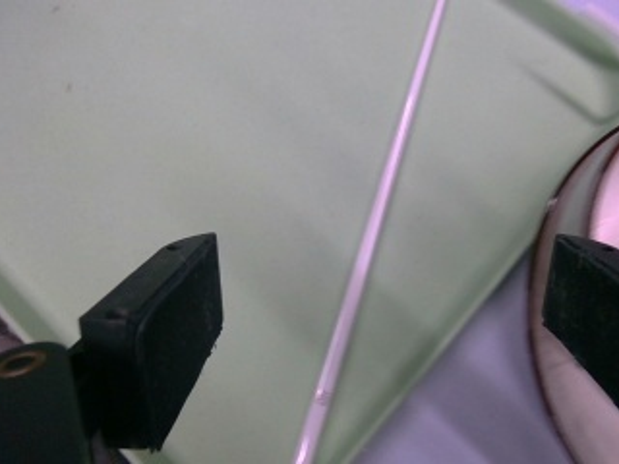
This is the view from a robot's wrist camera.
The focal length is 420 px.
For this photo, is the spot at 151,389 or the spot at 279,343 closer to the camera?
spot at 151,389
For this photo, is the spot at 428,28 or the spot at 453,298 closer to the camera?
spot at 453,298
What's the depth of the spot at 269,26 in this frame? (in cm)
21.2
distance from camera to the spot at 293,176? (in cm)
19.1
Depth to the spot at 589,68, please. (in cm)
18.4
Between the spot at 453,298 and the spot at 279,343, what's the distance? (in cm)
7.4
